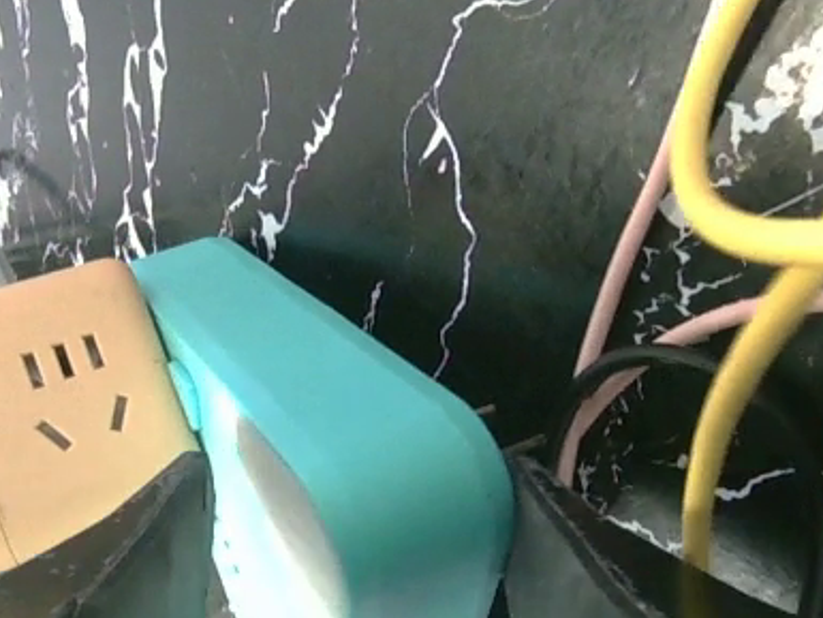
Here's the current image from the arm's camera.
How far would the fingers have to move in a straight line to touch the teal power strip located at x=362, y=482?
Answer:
29 millimetres
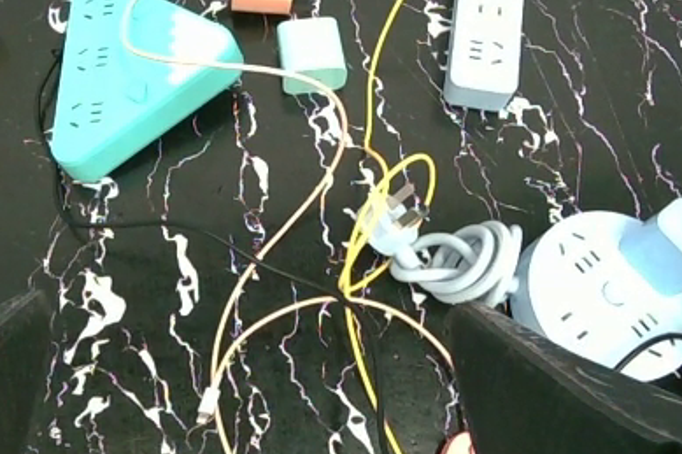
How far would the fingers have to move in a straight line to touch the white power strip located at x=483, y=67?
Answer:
352 millimetres
